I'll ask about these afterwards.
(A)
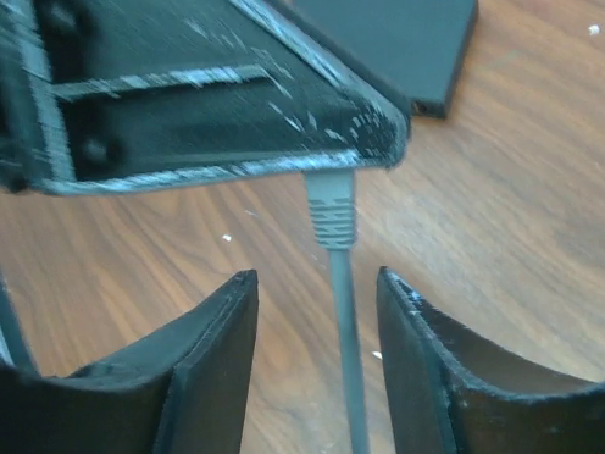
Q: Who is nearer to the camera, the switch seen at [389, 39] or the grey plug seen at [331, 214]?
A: The grey plug
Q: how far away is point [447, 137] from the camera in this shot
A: 341 mm
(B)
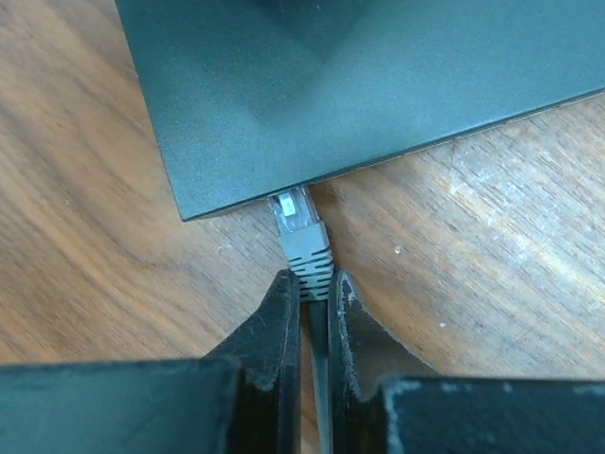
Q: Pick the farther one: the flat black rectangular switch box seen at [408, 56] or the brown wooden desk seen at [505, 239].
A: The brown wooden desk
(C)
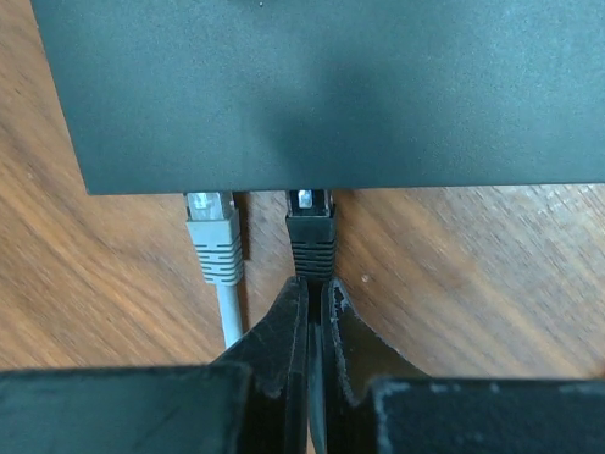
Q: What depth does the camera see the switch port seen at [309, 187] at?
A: 117 mm
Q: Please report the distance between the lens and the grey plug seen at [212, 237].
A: 140 mm
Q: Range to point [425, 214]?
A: 139 mm
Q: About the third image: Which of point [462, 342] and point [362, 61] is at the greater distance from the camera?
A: Point [462, 342]
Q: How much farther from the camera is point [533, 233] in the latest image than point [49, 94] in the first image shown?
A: 33 mm
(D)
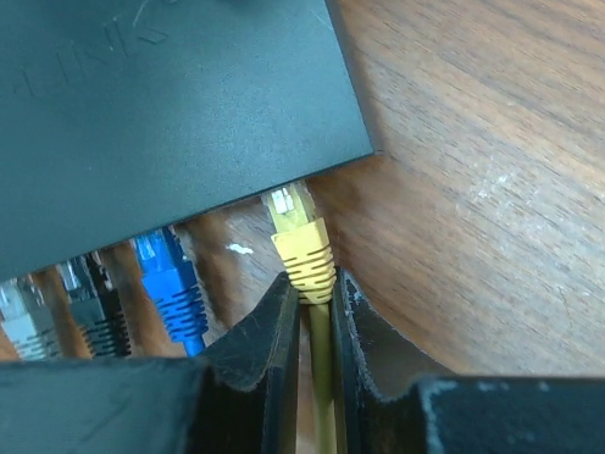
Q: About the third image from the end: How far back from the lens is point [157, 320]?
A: 165 mm
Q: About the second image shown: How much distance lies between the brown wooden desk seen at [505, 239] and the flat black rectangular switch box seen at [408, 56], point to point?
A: 62 mm
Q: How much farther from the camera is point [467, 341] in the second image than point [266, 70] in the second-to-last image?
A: 39 mm
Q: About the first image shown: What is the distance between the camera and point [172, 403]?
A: 72 mm
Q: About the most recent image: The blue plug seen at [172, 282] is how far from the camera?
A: 141 mm
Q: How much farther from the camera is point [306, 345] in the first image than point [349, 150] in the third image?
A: 215 mm
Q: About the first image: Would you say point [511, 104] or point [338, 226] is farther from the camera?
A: Point [511, 104]
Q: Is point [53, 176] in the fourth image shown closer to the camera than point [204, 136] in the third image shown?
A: No
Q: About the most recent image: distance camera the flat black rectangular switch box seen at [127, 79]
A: 131 mm
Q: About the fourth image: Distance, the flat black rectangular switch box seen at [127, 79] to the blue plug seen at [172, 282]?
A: 58 mm
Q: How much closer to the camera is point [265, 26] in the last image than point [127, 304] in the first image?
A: 272 mm
